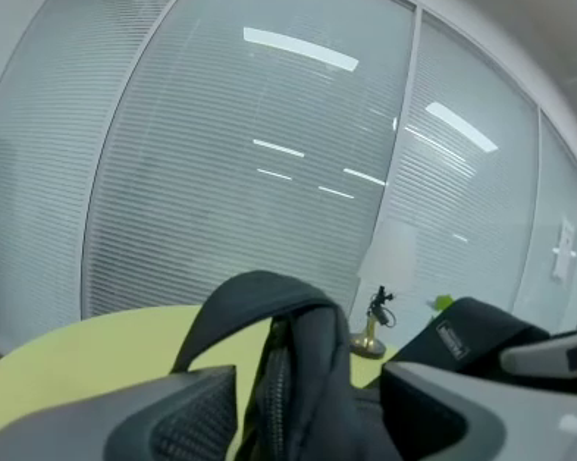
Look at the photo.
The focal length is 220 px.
true distance the spot at (169, 242) to the spot at (403, 160): 92.8 centimeters
the spot at (169, 242) distance from viewpoint: 72.2 centimeters
the spot at (356, 150) depth: 79.4 centimeters
camera proximity the spot at (403, 160) vs the spot at (128, 235): the spot at (128, 235)
Euclidean the spot at (128, 235)–the spot at (223, 138): 47.6 centimeters
the spot at (223, 138) distance from lens: 74.1 centimeters
